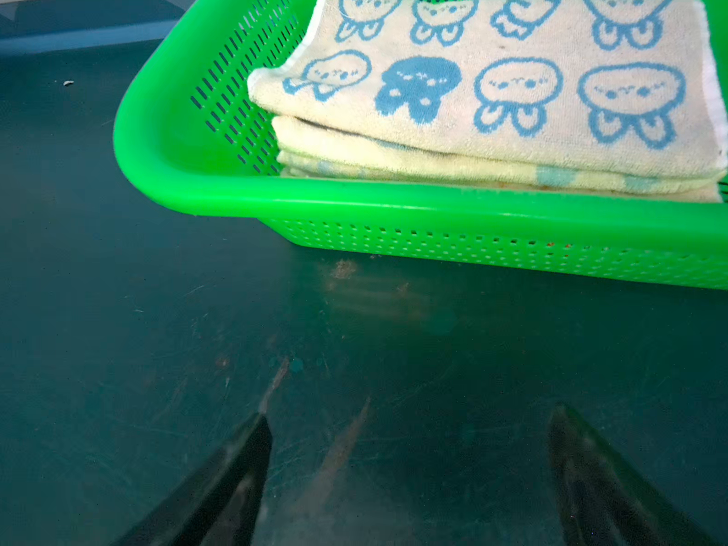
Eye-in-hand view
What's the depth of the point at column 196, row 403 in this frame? 18.7 cm
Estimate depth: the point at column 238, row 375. 18.8 cm
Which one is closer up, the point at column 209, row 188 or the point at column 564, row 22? the point at column 209, row 188
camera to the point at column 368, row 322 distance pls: 18.4 cm
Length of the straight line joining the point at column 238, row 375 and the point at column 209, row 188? 10.8 cm
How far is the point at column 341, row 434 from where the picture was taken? 16.4 cm
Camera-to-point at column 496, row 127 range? 15.8 cm
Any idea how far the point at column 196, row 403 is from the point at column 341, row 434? 8.5 cm
